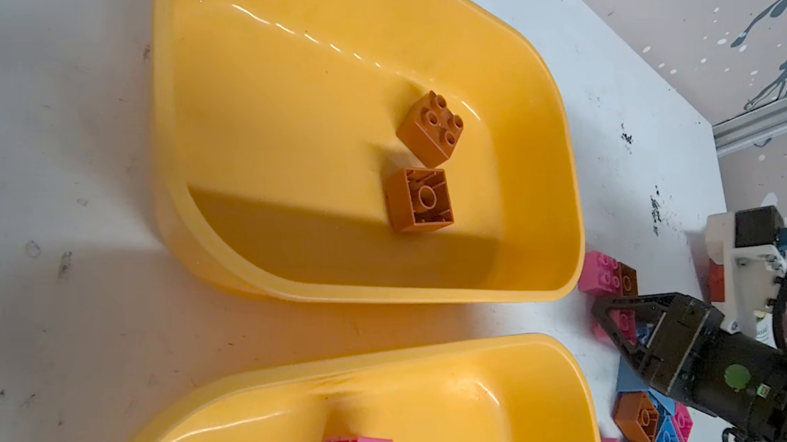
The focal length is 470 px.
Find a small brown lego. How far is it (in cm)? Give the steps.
Location: (431, 127)
Opposite edges: (411, 107), (453, 151)
Size in pixels = √((453 − 411)² + (151 − 107)²) = 61 px
Real size ≈ 3.5 cm
Depth = focal length × real size / size in pixels = 470 × 3.5 / 61 = 27.0 cm
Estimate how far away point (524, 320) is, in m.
0.35
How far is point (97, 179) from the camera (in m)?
0.18
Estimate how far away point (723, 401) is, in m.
0.32
